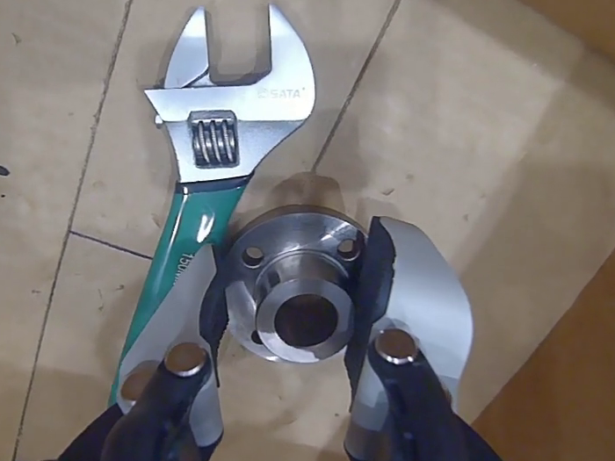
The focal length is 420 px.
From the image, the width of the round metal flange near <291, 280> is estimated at 0.034 meters.
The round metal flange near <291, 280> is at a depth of 0.109 meters.
